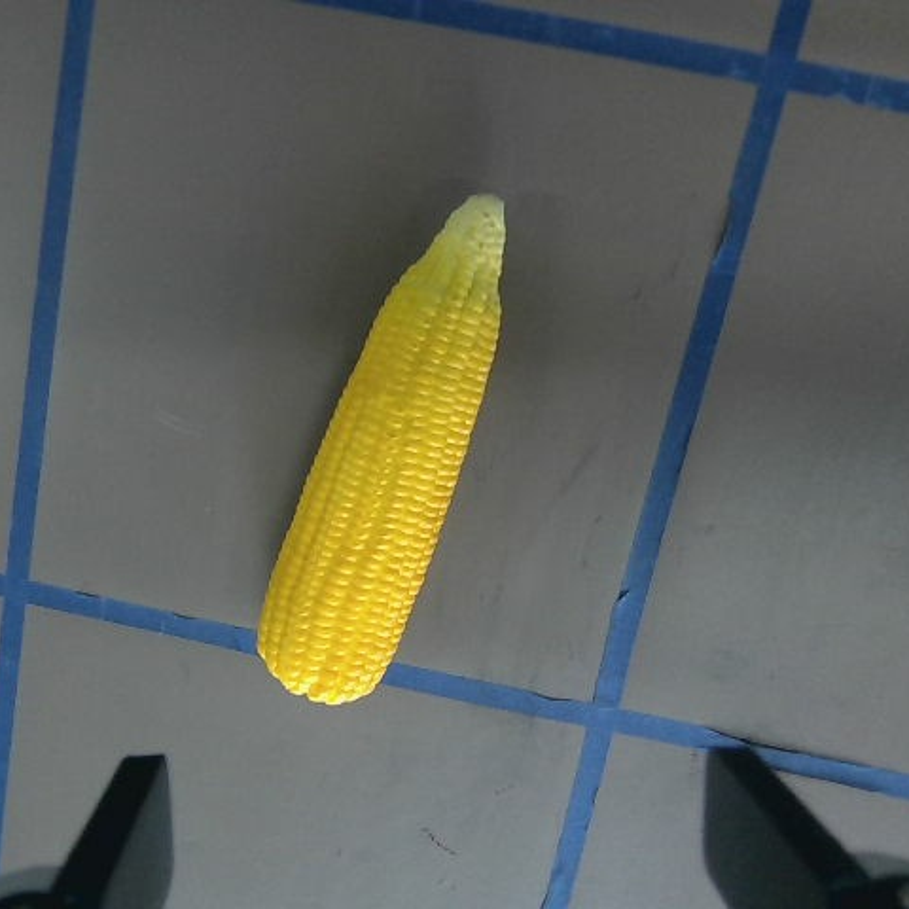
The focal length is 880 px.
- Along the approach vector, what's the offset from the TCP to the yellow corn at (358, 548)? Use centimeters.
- 13.2 cm
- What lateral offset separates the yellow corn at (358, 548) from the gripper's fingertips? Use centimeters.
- left 1.3 cm
